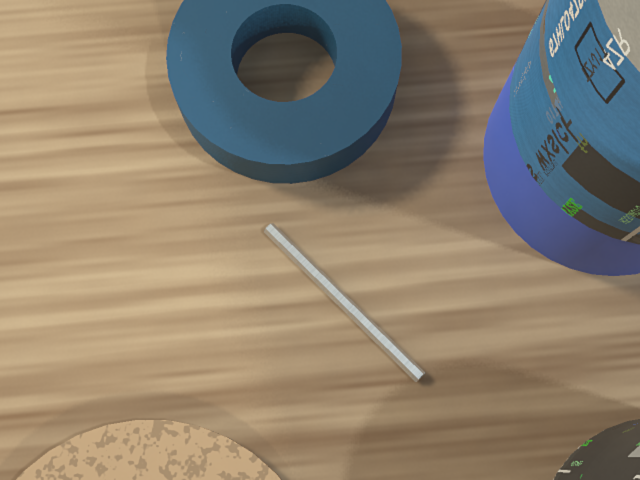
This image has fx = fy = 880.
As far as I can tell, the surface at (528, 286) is 0.27 m from the camera.
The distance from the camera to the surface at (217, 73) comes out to 0.26 m.
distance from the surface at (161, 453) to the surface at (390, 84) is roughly 0.13 m
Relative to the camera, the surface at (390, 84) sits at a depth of 0.26 m.
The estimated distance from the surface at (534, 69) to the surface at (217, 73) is 0.10 m.
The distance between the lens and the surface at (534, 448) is 0.26 m.
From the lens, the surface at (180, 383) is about 0.26 m away.
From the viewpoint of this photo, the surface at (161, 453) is 0.25 m away.
